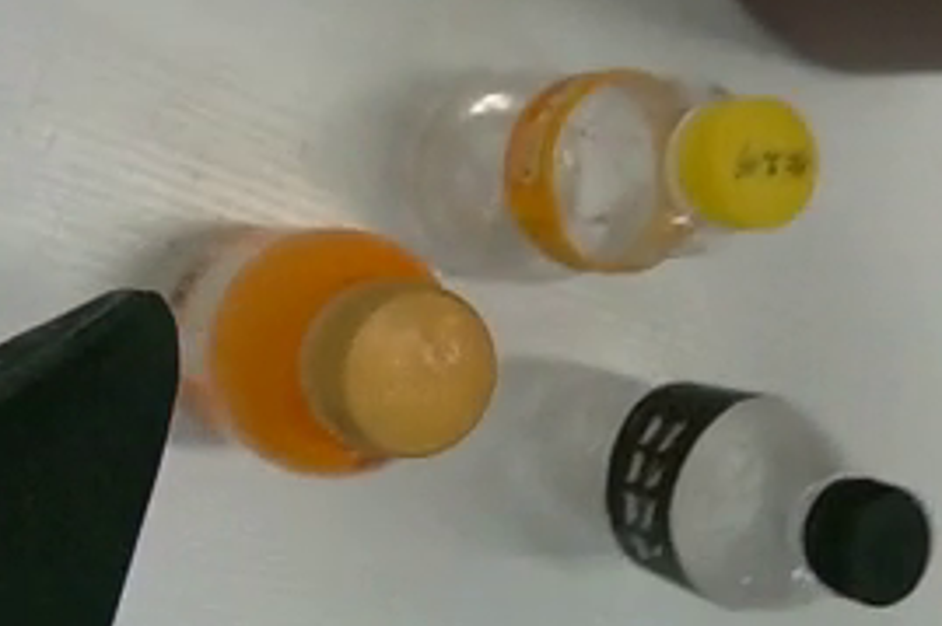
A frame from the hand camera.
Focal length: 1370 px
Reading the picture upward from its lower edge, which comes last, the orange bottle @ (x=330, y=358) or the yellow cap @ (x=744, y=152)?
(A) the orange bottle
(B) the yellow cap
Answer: B
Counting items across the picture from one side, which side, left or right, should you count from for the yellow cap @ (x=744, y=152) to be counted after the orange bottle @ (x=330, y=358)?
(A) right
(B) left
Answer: B
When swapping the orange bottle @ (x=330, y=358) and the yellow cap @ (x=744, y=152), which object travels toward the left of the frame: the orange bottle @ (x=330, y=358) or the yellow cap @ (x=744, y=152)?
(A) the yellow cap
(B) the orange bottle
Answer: A
